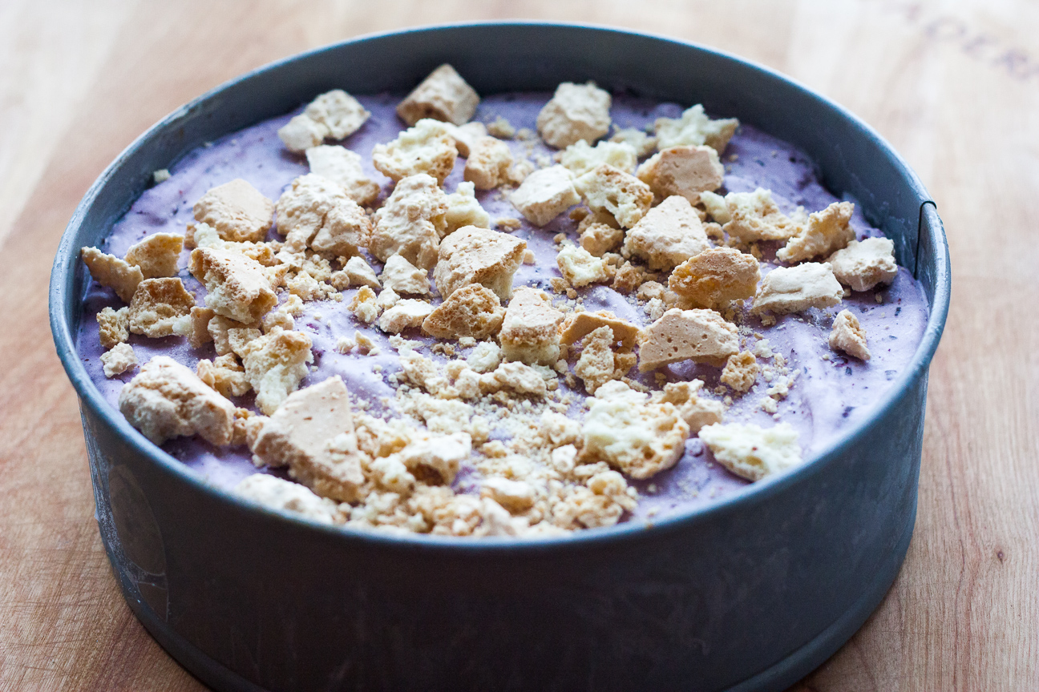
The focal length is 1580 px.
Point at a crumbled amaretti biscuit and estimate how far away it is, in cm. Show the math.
Pixel: (315, 440)
Opposite edges: (290, 394), (347, 501)
Size in the image = √((347 − 290)² + (501 − 394)²) = 121 px
Physical size ≈ 3.0 cm
Distance from the camera = focal length × physical size ÷ size in the image = 1580 × 3.0 ÷ 121 = 39.2 cm
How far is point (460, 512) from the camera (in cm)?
37.6
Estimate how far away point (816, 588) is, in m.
0.399
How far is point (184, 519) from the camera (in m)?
0.383
